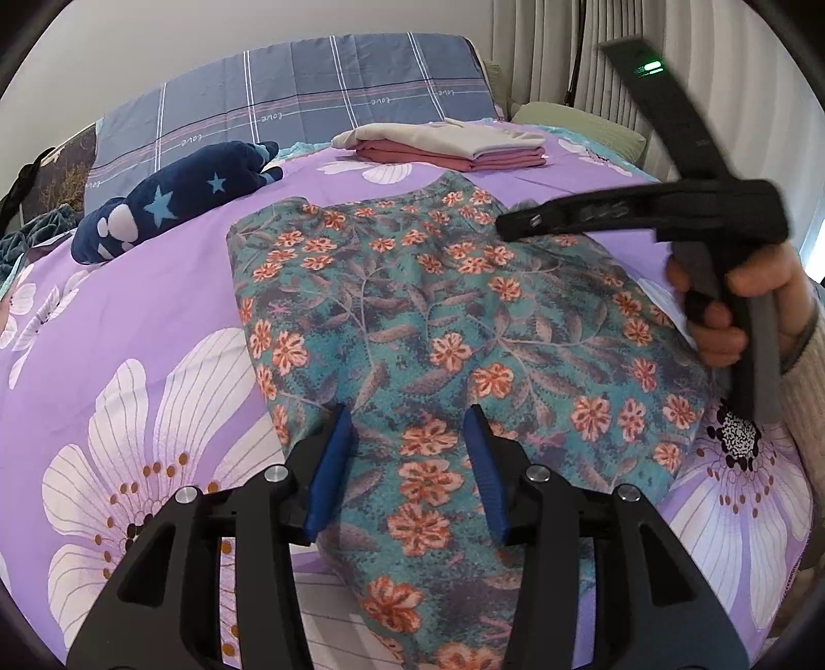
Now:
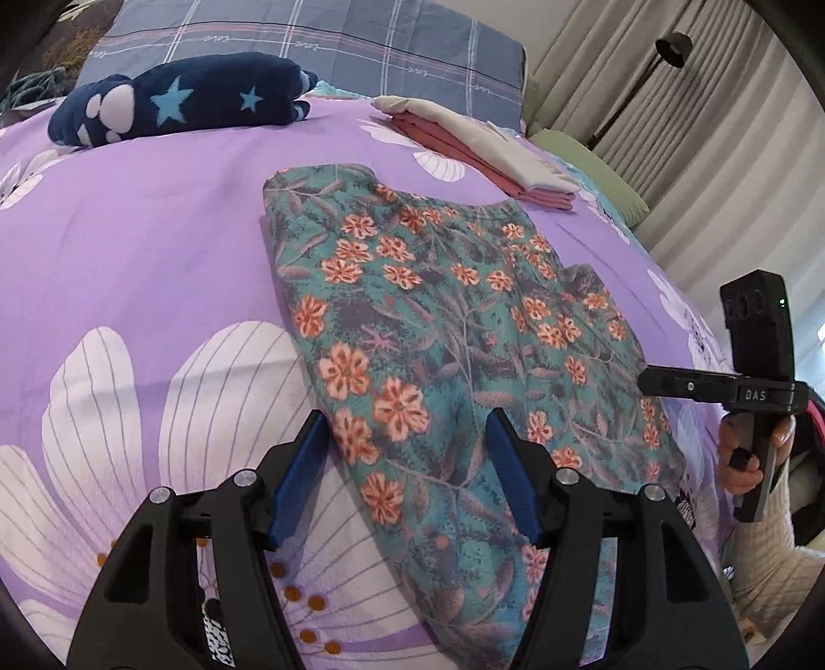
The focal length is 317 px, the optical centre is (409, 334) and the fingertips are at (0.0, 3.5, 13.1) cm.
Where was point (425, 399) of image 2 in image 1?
[306, 342]
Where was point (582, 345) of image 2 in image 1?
[516, 264]
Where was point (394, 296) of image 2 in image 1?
[302, 276]
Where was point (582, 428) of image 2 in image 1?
[516, 340]
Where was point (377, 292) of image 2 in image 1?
[287, 278]
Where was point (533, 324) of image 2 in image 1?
[456, 264]
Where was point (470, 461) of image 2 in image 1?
[359, 392]
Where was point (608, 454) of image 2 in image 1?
[556, 360]
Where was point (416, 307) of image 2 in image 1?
[317, 279]
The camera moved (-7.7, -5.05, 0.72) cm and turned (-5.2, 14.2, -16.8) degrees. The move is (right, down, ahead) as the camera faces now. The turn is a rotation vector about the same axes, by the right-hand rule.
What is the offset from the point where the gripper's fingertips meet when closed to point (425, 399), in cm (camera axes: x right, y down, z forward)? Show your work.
Match in image 1: (306, 342)
Lens distortion: small
Without the rotation = (306, 342) rotated by (5.2, -14.2, 16.8) degrees = (216, 266)
Parallax in x = 216 - 425 = -209 px
Pixels from centre = 216 - 409 = -193 px
Depth = (focal length · move right - pixels from centre · move ahead) / parallax = (317 · (-7.7) - (-193) · 0.72) / (-209) = (-2440.9 - (-138.96)) / (-209) = -2301.94 / (-209) = 11.0 cm
Right of the camera = (x - centre x) · depth / focal length = (425 - 409) · 11.0 / 317 = 0.6 cm
Down from the camera = (y - centre y) · depth / focal length = (399 - 334) · 11.0 / 317 = 2.3 cm
From the fingertips = (right, down, depth) - fingertips = (0.6, 2.3, 11.0) - (0.0, 3.5, 13.1) = (0.6, -1.2, -2.1) cm
If I closed now, would that point be between the fingertips? maybe
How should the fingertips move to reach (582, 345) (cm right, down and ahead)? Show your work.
Match in image 1: (516, 264)
Lens distortion: too large to triangulate
Estimated depth ≈ 17.5 cm
Right of the camera ≈ 10.7 cm
Down from the camera ≈ 0.6 cm
From the fingertips = (right, down, depth) - fingertips = (10.7, 0.6, 17.5) - (0.0, 3.5, 13.1) = (10.7, -2.9, 4.4) cm
If I closed now, would that point be between the fingertips? no
